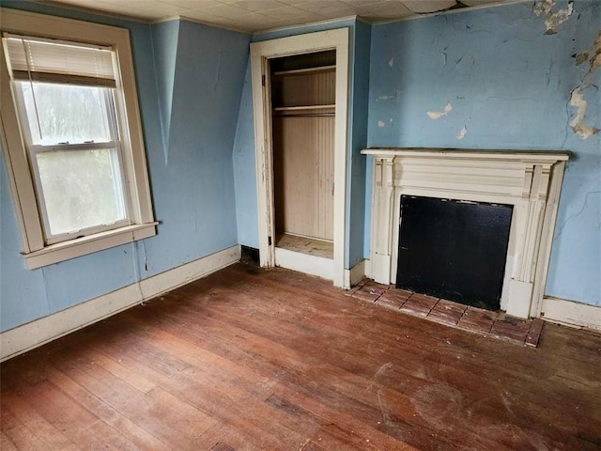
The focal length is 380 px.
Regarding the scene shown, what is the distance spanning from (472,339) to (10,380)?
10.3 ft

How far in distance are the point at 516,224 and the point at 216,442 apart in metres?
2.61

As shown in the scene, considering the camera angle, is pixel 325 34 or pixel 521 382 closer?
pixel 521 382

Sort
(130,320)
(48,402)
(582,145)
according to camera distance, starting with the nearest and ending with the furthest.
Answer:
(48,402), (582,145), (130,320)

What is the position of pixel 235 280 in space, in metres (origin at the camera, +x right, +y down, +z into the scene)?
(-0.67, 0.57, 3.87)

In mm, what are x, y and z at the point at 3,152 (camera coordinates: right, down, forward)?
(-1902, -466, 2402)

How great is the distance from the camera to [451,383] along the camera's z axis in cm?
232

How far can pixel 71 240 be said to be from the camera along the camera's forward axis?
2.86 metres

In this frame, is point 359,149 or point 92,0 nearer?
point 92,0

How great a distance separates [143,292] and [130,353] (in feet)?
2.69

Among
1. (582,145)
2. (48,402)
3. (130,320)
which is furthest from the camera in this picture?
(130,320)

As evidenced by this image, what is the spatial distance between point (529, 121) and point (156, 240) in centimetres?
322

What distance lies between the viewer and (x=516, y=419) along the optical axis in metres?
2.04

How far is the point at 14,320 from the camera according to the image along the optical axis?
8.55 feet

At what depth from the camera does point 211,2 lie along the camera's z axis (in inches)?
98.5

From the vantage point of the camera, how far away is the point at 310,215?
14.7 feet

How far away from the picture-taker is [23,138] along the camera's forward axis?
251 cm

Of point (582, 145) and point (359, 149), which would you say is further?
point (359, 149)

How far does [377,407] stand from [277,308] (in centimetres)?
134

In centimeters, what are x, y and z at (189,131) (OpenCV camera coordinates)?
(-104, -88, 352)

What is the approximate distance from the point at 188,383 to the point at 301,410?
0.75 meters

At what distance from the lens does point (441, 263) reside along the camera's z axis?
3.30 m

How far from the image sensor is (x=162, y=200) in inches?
137
